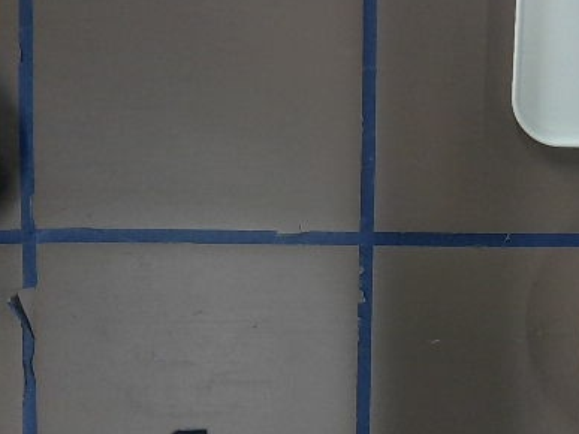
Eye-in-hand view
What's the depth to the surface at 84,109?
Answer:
It's roughly 19.9 inches from the lens.
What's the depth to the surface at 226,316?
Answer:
It's roughly 19.9 inches from the lens.
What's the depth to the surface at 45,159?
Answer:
It's roughly 20.1 inches from the lens.
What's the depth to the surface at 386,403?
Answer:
It's roughly 19.7 inches from the lens.
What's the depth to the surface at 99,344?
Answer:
It's roughly 20.3 inches from the lens.
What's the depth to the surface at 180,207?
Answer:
It's roughly 19.8 inches from the lens.
